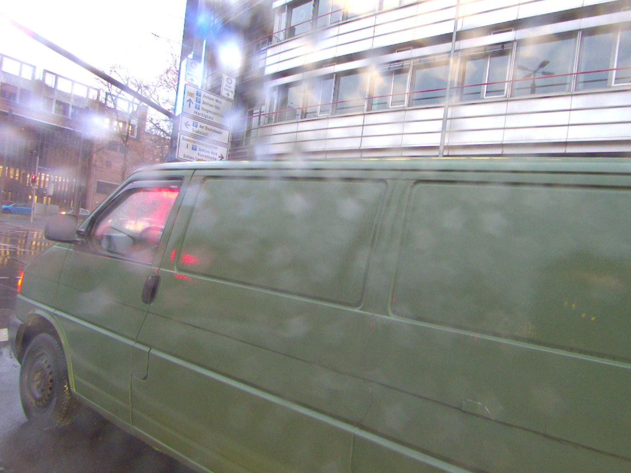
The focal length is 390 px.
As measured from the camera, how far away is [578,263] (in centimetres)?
109

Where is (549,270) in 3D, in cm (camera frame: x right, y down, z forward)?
(69, 10, 111)

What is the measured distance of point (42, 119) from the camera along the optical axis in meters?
58.4

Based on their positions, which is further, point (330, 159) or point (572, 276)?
point (330, 159)

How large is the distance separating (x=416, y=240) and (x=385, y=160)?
0.49 metres

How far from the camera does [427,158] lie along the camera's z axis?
1.59 m

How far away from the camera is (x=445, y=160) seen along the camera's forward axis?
1524mm

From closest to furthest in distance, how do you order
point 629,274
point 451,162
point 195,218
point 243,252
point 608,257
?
point 608,257, point 629,274, point 451,162, point 243,252, point 195,218

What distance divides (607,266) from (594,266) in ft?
0.10

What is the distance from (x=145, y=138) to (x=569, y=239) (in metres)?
16.4

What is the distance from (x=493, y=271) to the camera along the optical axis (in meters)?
1.17

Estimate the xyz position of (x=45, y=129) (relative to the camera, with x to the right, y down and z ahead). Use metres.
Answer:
(-37.31, -14.15, 56.48)

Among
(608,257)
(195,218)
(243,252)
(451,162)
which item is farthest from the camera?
(195,218)

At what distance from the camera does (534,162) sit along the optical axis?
4.32 ft

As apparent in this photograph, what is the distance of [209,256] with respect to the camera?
1.99m

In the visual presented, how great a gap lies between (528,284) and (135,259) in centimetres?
240

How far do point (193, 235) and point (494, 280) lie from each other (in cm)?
152

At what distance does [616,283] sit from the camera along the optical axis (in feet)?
3.65

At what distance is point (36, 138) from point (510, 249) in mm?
67916

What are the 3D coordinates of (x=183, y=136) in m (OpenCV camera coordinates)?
(-5.13, -3.76, 15.63)

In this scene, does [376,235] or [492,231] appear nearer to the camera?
[492,231]

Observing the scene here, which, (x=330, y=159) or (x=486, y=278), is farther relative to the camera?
(x=330, y=159)

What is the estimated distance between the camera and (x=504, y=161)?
1.41m
